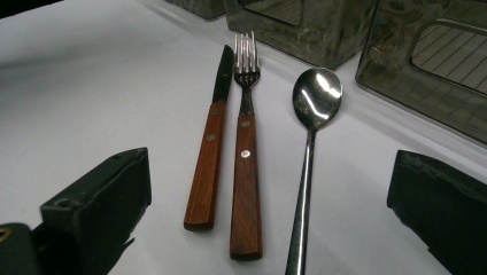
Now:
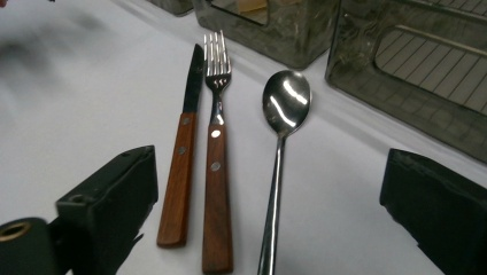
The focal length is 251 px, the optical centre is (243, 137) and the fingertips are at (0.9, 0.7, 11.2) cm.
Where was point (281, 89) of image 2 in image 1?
[313, 83]
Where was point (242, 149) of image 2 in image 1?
[271, 141]
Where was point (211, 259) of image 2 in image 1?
[240, 242]
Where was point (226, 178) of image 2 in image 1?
[256, 166]
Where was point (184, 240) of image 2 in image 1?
[212, 222]
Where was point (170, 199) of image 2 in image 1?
[199, 182]
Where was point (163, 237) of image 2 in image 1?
[191, 218]
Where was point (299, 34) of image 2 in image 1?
[331, 36]
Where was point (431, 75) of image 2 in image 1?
[475, 71]
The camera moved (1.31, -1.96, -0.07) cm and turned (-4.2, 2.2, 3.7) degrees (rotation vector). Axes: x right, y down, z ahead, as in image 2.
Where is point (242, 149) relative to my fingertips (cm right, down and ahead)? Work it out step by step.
Match in image 1: (271, 141)
Lens distortion: small
Corrected for the turn = (271, 141) rotated by (4.2, -2.2, -3.7) degrees = (261, 121)
Shift in y = 121 - 149 = -28 px
Pixels from centre = 121 - 137 = -16 px
Depth = (focal length * move down - pixels from centre * move ahead) / shift = (251 * (-1.96) - (-16) * (-0.07)) / (-28) = (-491.96 - 1.12) / (-28) = -493.08 / (-28) = 17.6 cm
Right of the camera = (x - centre x) * depth / focal length = (242 - 243) * 17.6 / 251 = -0.1 cm
Down from the camera = (y - centre y) * depth / focal length = (149 - 137) * 17.6 / 251 = 0.8 cm
Offset = (right, down, depth) - fingertips = (-0.1, 0.8, 17.6) - (0.9, 0.7, 11.2) = (-1.0, 0.1, 6.4) cm
Between the fingers? no
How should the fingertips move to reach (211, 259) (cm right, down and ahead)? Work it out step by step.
Match in image 1: (240, 242)
Lens distortion: small
Corrected for the turn = (240, 242) rotated by (4.2, -2.2, -3.7) degrees = (237, 221)
Shift in y = 221 - 259 = -38 px
Pixels from centre = 221 - 137 = 84 px
Depth = (focal length * move down - pixels from centre * move ahead) / shift = (251 * (-1.96) - 84 * (-0.07)) / (-38) = (-491.96 - (-5.88)) / (-38) = -486.08 / (-38) = 12.8 cm
Right of the camera = (x - centre x) * depth / focal length = (211 - 243) * 12.8 / 251 = -1.6 cm
Down from the camera = (y - centre y) * depth / focal length = (259 - 137) * 12.8 / 251 = 6.2 cm
Offset = (right, down, depth) - fingertips = (-1.6, 6.2, 12.8) - (0.9, 0.7, 11.2) = (-2.5, 5.5, 1.6) cm
Between the fingers? no
